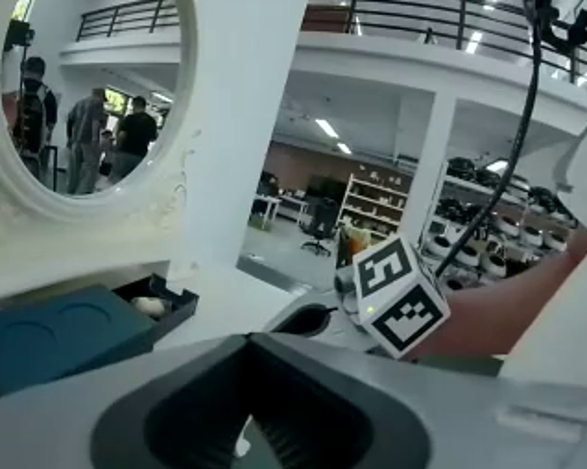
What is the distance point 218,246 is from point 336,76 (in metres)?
2.84

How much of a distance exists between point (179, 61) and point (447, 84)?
127.96 inches

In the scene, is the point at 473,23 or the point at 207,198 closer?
the point at 207,198

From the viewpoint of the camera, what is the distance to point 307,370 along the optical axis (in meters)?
0.09

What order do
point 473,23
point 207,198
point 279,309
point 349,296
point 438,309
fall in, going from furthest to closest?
point 473,23 → point 207,198 → point 279,309 → point 349,296 → point 438,309

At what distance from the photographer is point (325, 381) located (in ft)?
0.26

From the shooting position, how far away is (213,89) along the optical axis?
81.2cm

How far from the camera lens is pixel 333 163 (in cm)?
544.1

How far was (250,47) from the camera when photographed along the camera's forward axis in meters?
0.93

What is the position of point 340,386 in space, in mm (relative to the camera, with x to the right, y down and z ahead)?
(14, 43, 76)

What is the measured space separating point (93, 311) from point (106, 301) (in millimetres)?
39

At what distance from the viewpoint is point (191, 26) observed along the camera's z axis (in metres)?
0.61

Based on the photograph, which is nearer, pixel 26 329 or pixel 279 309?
pixel 26 329

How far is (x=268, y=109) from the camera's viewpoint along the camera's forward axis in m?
1.32

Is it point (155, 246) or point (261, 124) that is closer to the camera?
point (155, 246)

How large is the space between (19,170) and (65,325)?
11.44 inches

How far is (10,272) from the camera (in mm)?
320

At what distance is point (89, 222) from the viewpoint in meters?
0.53

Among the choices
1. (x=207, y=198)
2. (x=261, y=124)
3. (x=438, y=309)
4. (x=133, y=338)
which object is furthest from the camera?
(x=261, y=124)

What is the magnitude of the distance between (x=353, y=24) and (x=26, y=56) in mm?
3997

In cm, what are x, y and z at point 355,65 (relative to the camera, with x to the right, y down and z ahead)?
(80.9, -200.1, 302.7)

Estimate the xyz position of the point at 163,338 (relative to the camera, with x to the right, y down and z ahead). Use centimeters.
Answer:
(-25.6, 21.9, 51.2)

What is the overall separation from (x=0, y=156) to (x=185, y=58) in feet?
1.83
